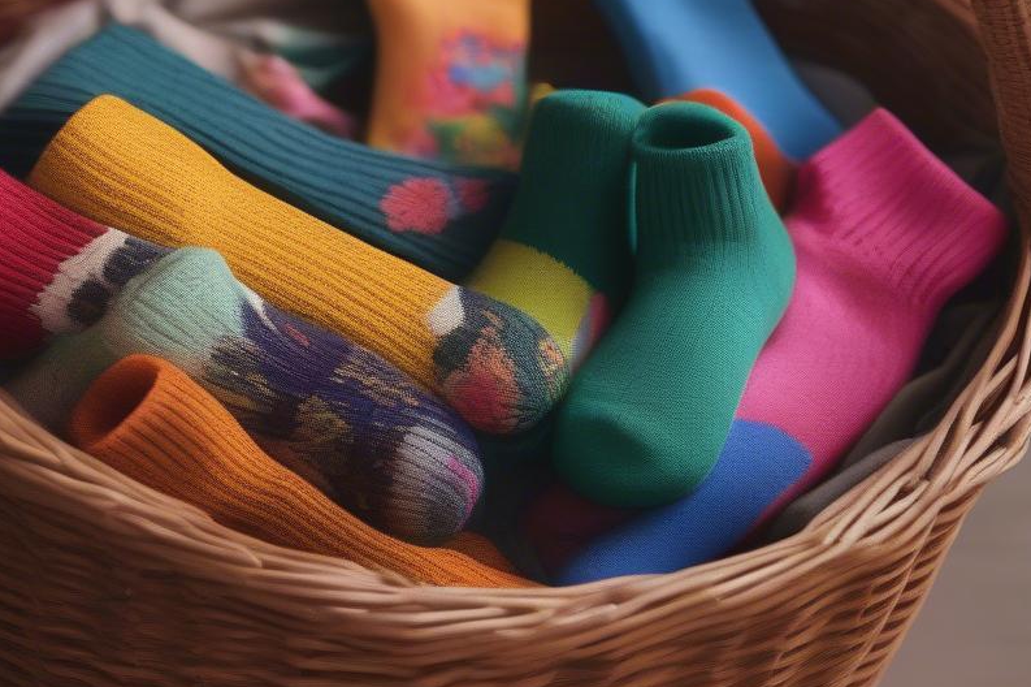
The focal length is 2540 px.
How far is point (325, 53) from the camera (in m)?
1.000
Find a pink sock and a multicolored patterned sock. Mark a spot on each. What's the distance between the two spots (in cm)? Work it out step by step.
Pink sock: pixel (821, 341), depth ≈ 86.1 cm
Multicolored patterned sock: pixel (307, 262), depth ≈ 84.1 cm
Gap in the image plane ≈ 17.5 cm
Depth gap = 86.1 - 84.1 = 2.0 cm
Straight-line distance = √(gap in the image plane² + depth gap²) = √(17.5² + 2.0²) = 17.6 cm
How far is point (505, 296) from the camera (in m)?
0.858
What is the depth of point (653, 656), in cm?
72.9
